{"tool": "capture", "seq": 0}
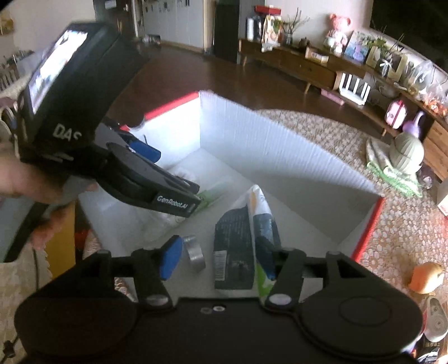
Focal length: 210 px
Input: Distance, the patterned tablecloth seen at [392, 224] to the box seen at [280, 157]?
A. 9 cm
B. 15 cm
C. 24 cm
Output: C
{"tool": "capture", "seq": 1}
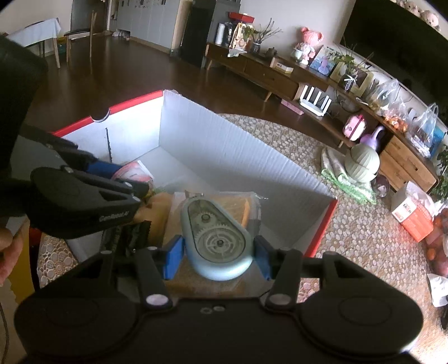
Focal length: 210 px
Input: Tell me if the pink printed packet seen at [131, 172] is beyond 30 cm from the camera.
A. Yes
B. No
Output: B
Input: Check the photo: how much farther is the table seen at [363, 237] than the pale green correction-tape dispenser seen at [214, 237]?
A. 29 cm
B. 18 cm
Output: B
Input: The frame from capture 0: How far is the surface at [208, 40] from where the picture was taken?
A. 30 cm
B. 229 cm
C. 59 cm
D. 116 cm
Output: B
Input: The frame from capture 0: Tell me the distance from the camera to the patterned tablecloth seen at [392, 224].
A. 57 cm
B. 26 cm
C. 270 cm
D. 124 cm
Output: B
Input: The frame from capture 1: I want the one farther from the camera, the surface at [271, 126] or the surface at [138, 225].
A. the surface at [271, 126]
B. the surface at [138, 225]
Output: A
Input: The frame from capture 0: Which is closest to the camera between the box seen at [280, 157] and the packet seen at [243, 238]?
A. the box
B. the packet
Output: B
